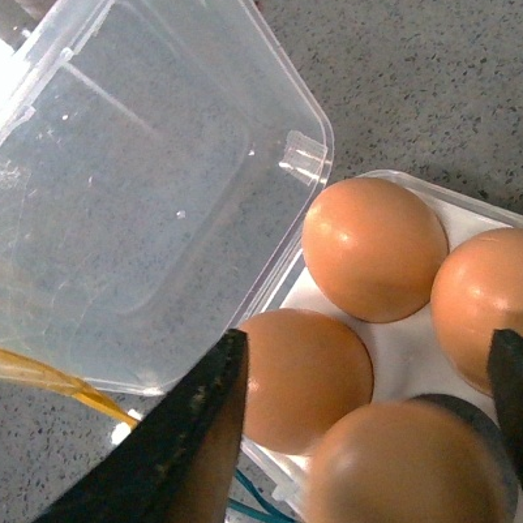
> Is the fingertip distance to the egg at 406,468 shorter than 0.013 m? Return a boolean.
false
